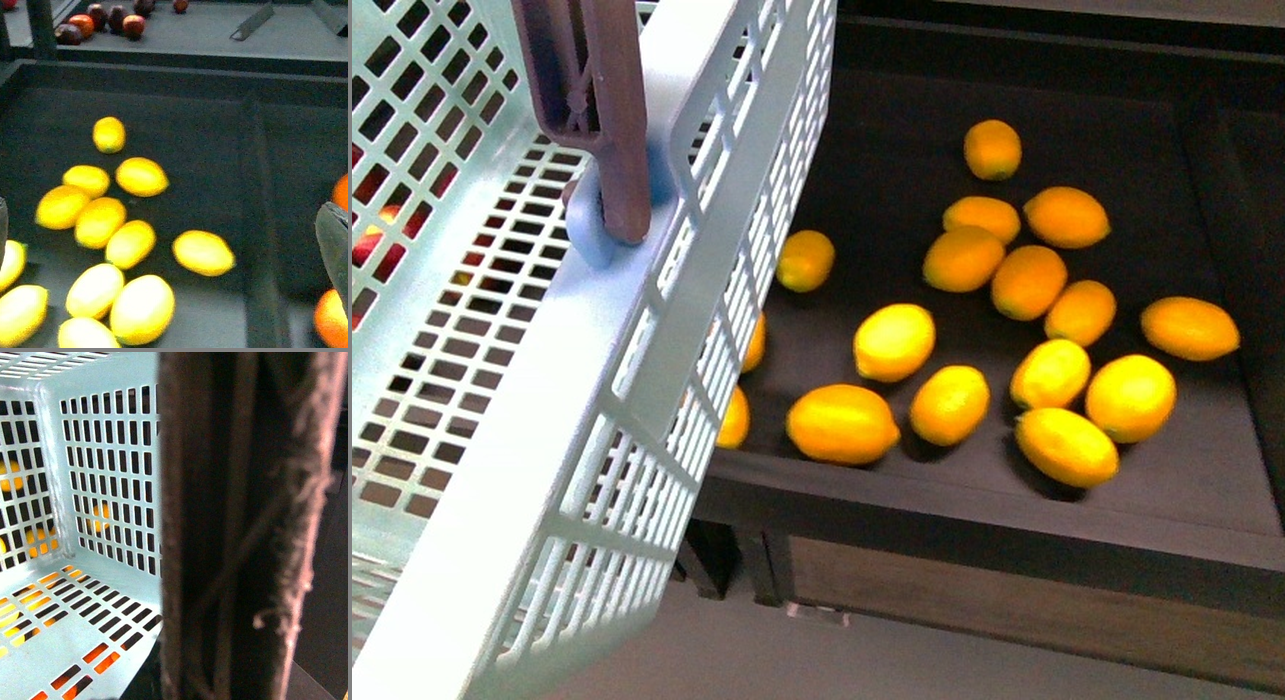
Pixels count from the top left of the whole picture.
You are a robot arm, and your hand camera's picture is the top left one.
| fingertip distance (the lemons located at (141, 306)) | 373 millimetres |
